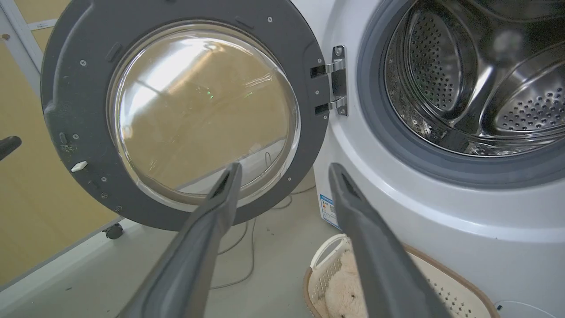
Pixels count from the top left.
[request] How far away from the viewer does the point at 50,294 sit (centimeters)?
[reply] The point at 50,294 lies at roughly 66.6 centimeters from the camera.
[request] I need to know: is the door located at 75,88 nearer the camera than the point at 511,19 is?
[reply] Yes
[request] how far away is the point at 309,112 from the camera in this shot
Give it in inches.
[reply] The point at 309,112 sits 16.6 inches from the camera.
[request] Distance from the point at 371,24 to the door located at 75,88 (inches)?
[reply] Between the door located at 75,88 and the point at 371,24, the distance is 17.7 inches.
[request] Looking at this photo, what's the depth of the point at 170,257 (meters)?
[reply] The point at 170,257 has a depth from the camera of 0.062 meters.
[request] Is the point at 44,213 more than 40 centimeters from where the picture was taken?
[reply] Yes
